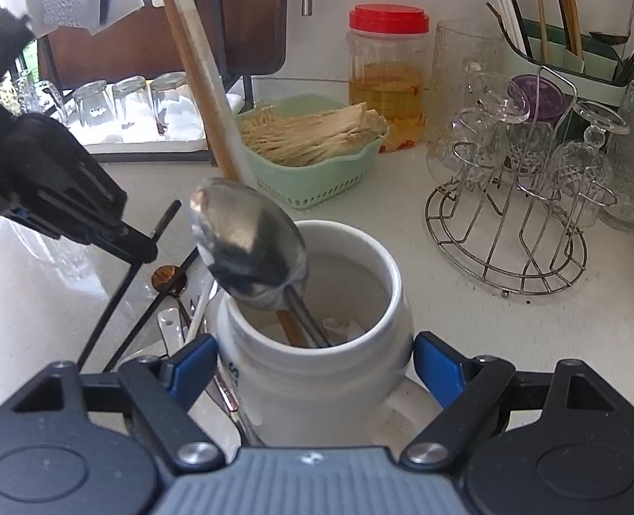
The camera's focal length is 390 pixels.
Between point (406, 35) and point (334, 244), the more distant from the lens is point (406, 35).
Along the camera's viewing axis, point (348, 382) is 0.117 m out.
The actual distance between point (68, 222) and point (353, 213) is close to 0.250 m.
